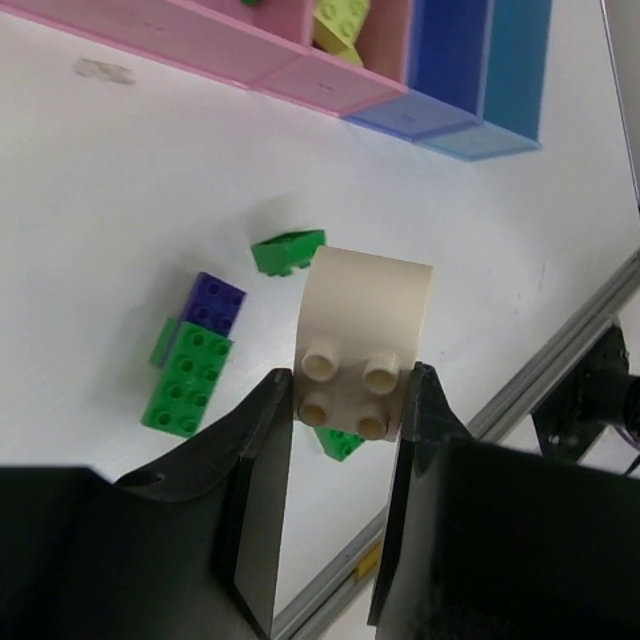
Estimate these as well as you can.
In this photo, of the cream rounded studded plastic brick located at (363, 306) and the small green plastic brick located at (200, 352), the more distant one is the small green plastic brick.
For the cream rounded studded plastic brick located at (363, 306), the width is 3.1 cm.
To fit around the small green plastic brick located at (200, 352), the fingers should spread 3.1 cm.
